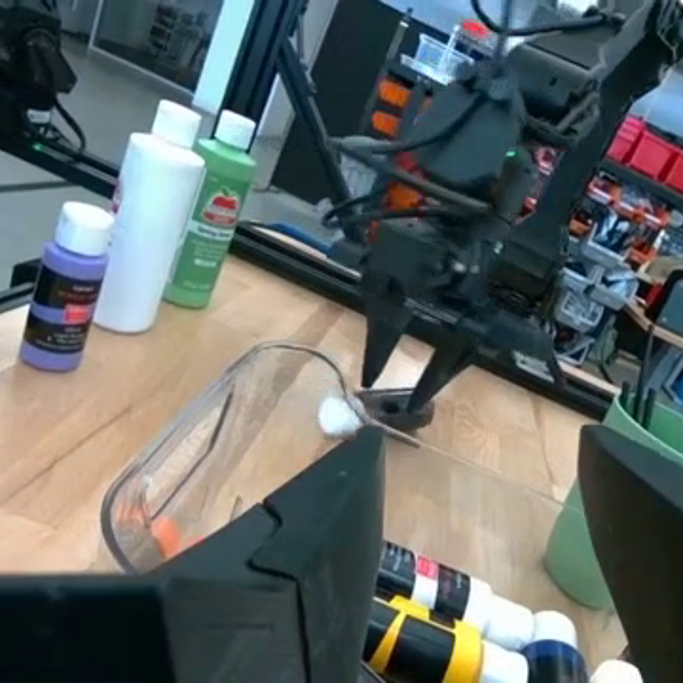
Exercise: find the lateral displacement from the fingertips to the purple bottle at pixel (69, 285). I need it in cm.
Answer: I'd say 21.1 cm to the left.
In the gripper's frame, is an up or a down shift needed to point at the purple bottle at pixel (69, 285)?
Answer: Go down.
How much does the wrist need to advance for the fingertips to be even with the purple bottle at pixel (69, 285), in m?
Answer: Around 0.243 m to go.
